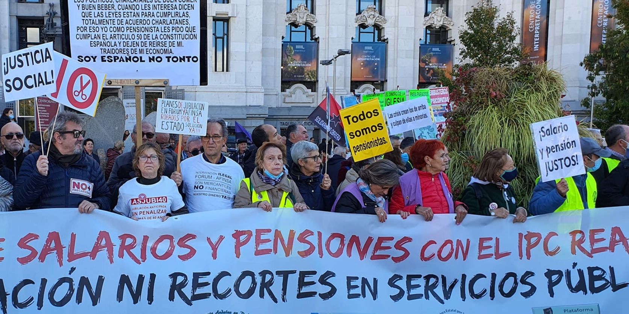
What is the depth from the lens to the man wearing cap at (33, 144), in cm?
743.8
